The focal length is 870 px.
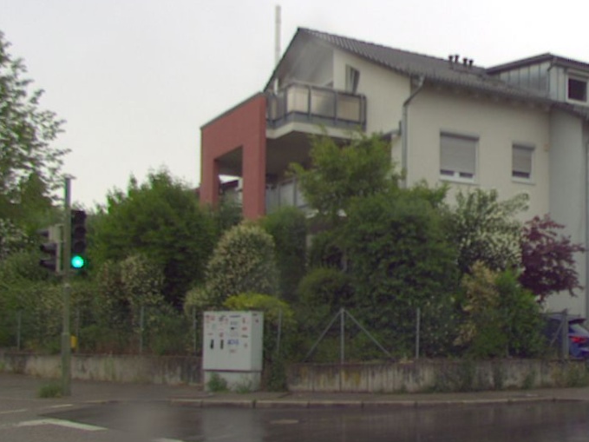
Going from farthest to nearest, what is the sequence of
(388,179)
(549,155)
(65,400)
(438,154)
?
(549,155), (438,154), (388,179), (65,400)

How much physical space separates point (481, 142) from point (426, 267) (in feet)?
35.1

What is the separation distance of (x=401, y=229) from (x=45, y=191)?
697 inches

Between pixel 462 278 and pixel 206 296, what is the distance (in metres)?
5.24

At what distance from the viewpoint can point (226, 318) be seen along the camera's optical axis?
16.4 meters

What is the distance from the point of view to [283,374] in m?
16.1

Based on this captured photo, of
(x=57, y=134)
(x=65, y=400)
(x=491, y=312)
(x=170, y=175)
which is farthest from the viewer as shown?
(x=57, y=134)

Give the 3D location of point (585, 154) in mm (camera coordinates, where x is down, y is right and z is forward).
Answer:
(-2020, 8970, 26066)

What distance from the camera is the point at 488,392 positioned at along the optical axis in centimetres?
1616

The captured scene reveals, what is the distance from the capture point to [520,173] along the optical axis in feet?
88.3

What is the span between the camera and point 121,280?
1950 cm

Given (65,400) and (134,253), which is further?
(134,253)

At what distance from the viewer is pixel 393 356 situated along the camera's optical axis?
16.0 meters

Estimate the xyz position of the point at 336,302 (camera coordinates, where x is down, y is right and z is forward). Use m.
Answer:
(1.65, 0.90, 18.10)

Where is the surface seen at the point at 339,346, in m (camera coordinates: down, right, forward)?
(2.35, 0.89, 16.59)

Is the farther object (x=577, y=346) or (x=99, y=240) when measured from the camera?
(x=99, y=240)

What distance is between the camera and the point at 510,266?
19.1 meters

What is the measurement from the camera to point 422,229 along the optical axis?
16.9 m

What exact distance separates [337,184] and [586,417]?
6.98 m

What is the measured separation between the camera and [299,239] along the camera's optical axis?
19489 millimetres

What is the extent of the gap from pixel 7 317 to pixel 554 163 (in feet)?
54.5

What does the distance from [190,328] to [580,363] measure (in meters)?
8.38

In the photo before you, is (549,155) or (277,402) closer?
(277,402)
